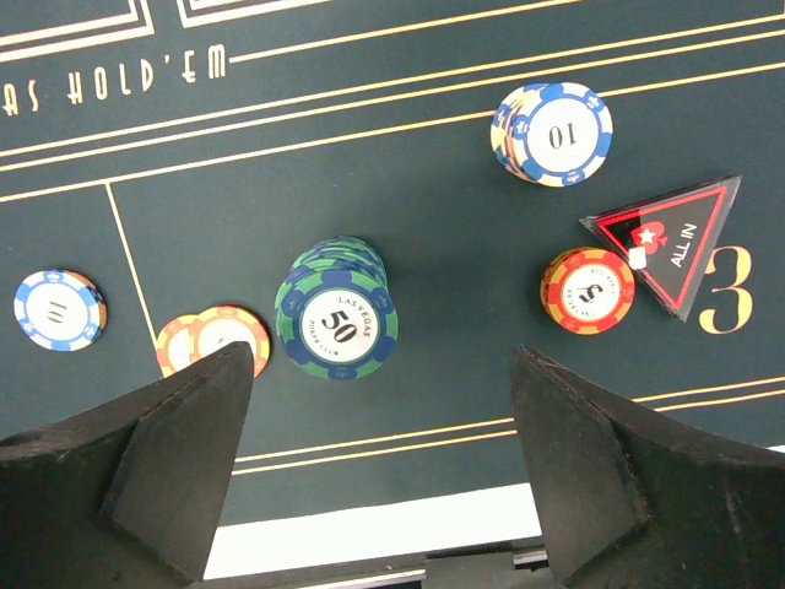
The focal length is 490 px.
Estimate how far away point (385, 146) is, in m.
0.21
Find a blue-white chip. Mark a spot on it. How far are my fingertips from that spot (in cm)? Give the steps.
Where the fingertips would meet: pixel (380, 353), depth: about 14.9 cm
Blue-white chip: pixel (58, 312), depth: about 22.7 cm
Forward = object depth - fingertip depth = 22.7 - 14.9 = 7.8 cm
Right of the fingertips: about -15.4 cm
Down from the fingertips: about -1.0 cm
Total distance = sqrt(forward^2 + right^2 + down^2) = sqrt(7.8^2 + (-15.4)^2 + (-1.0)^2) = 17.3 cm
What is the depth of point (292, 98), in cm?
21.0
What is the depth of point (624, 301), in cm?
21.9
